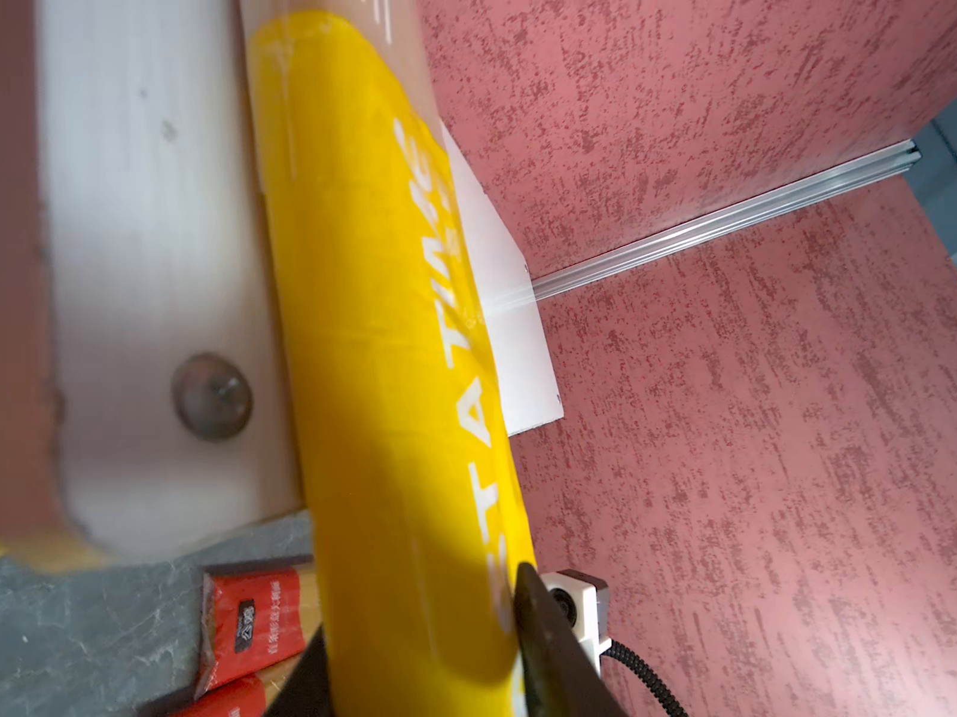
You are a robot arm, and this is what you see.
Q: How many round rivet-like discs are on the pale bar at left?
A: There is one round rivet-like disc on the bar.
Q: From the camera, how far is the pack at x=389, y=371 in centimeters? Leave out the unit.
A: 7.0
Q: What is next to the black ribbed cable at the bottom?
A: A small white device with a round dark opening is next to the cable.
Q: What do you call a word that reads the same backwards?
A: A word that reads the same backwards is called a palindrome.
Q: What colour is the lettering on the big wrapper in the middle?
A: White
Q: sideways + vertical offset from gripper axis to the pack at x=389, y=371
Use centimeters. Leave out the unit. Use signs: + is right and up.
A: [-0.9, 5.4]
